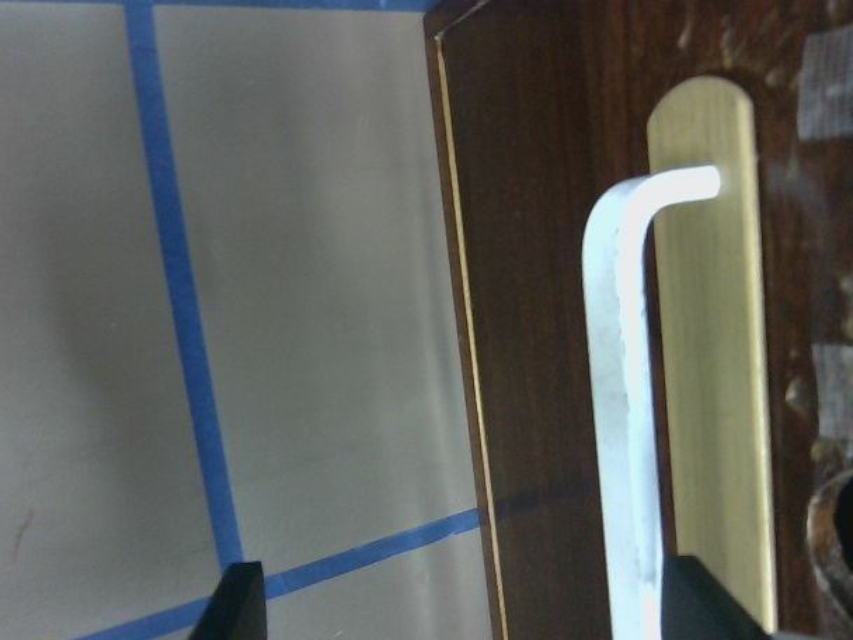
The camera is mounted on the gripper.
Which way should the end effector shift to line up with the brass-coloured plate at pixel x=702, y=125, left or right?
Right, I think.
